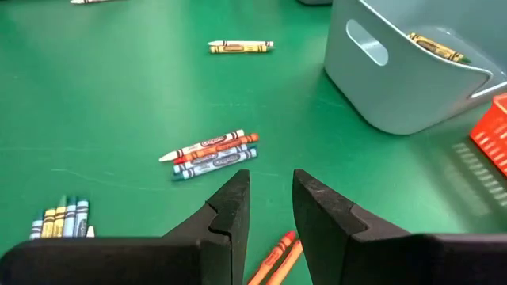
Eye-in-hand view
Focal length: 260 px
[request] Does the orange-red crayon at <249, 138> appear on the right-hand side relative to the gripper? Answer yes or no.
[reply] no
[request] Which of the orange bin at <488, 134> or the teal bin at <407, 88> is nearest the gripper's fingertips?
[reply] the teal bin
[request] What's the forward offset of the orange-red crayon at <249, 138> from the fingertips along the tool axis? I need it in cm.
[reply] about 16.8 cm
